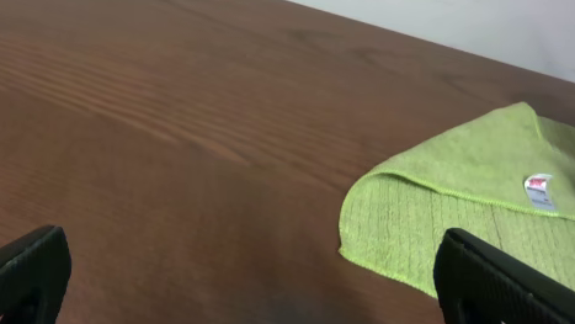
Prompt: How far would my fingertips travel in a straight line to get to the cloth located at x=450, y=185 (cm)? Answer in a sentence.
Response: The cloth located at x=450, y=185 sits 31.2 centimetres from the gripper's fingertips.

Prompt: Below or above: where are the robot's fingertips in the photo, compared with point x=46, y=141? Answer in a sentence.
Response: The robot's fingertips appear below point x=46, y=141 in the photo.

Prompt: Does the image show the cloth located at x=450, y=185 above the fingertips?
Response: Yes.

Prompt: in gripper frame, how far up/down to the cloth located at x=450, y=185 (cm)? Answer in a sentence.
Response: The TCP, moving up or down in the end effector's frame to center on the cloth located at x=450, y=185, needs to go 14.3 centimetres down.

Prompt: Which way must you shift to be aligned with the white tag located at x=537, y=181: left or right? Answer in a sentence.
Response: To center on the white tag located at x=537, y=181, the arm must translate right.

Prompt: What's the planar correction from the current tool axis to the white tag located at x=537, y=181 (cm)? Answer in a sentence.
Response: To center the white tag located at x=537, y=181 on the tool axis, the gripper moves 27.8 centimetres to the right and 16.0 centimetres down.

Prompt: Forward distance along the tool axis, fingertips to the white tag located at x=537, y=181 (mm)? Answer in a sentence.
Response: The fingertips would draw level with the white tag located at x=537, y=181 after a forward move of 241 millimetres.

